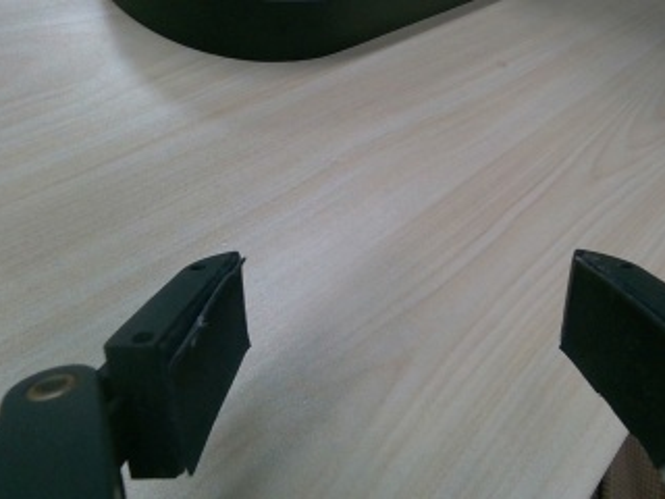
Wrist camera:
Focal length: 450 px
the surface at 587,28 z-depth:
28.3 centimetres.
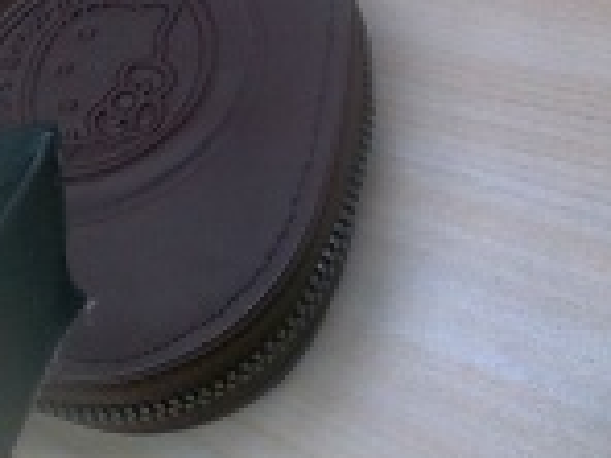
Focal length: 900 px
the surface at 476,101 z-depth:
17.0 centimetres.
